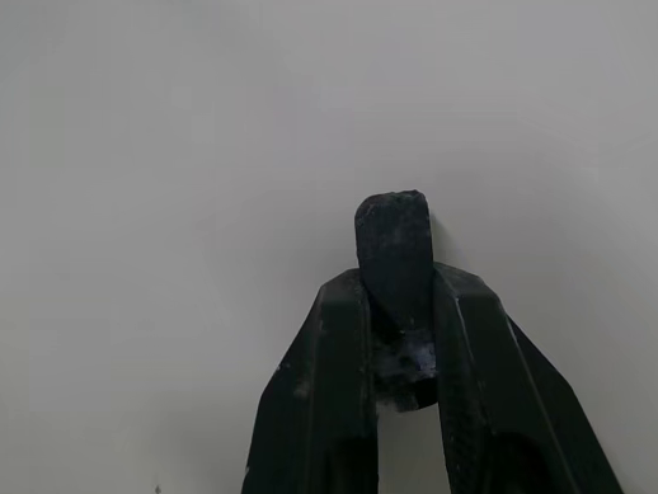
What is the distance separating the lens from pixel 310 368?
7.0 cm

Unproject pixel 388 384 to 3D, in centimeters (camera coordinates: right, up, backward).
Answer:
(1.0, -2.3, -8.6)

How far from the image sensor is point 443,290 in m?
0.082

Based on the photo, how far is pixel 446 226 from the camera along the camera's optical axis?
4.47 inches

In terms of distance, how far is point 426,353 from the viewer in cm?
8.7

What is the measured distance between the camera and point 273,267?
11.5 centimetres

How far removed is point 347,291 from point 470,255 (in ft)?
0.134

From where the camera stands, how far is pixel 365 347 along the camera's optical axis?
0.234 ft

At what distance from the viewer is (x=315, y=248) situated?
115 millimetres

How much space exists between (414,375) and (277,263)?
0.142 feet

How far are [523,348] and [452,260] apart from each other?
0.043m

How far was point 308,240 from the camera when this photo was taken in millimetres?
115

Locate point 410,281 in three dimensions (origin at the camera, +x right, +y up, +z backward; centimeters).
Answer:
(1.5, -0.6, -8.9)

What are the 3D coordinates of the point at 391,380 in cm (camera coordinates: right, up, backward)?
(1.1, -2.3, -8.6)

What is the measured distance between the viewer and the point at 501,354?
0.068m

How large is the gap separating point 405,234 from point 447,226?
0.084ft
